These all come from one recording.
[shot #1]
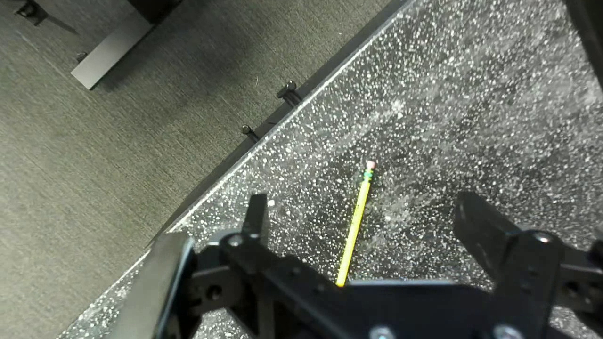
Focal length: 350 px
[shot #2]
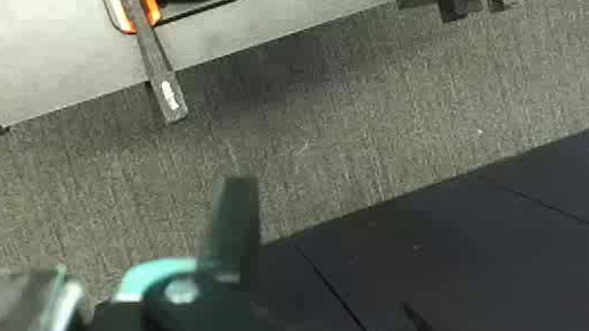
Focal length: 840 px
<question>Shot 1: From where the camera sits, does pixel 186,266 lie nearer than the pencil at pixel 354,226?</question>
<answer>yes</answer>
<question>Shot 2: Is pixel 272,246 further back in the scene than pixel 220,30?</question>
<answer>yes</answer>
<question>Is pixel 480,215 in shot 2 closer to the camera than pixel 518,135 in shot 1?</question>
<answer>no</answer>
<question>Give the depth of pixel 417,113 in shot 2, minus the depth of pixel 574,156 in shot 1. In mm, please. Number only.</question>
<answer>1136</answer>
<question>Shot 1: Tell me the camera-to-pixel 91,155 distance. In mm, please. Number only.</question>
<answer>1097</answer>
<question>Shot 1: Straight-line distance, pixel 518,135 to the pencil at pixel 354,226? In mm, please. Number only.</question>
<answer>185</answer>
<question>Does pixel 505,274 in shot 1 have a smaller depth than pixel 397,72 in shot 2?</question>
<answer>yes</answer>
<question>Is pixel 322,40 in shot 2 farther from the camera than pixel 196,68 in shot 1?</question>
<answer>yes</answer>
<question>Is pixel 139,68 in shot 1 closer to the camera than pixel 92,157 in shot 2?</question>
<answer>yes</answer>
